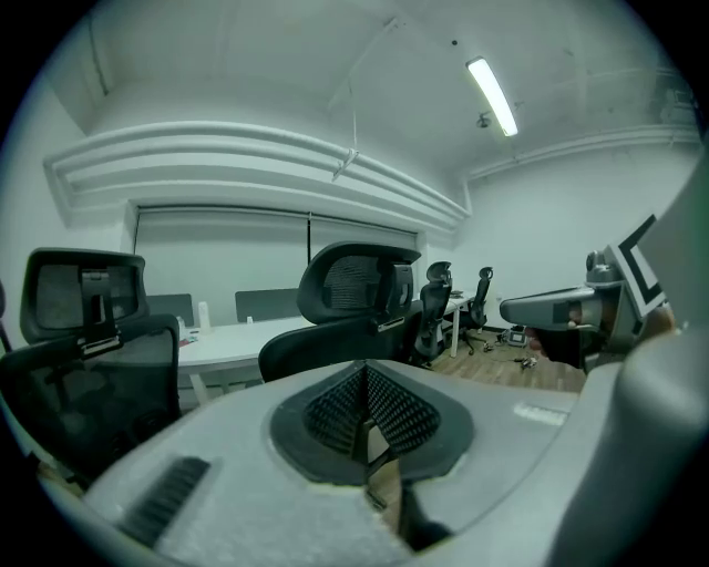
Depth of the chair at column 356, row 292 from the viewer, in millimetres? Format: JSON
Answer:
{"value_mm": 347}
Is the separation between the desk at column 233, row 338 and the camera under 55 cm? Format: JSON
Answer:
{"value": false}
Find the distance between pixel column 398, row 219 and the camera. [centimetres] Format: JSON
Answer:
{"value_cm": 208.5}
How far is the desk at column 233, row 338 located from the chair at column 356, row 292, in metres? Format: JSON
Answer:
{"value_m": 0.957}
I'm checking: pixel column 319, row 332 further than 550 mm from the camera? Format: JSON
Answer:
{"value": false}
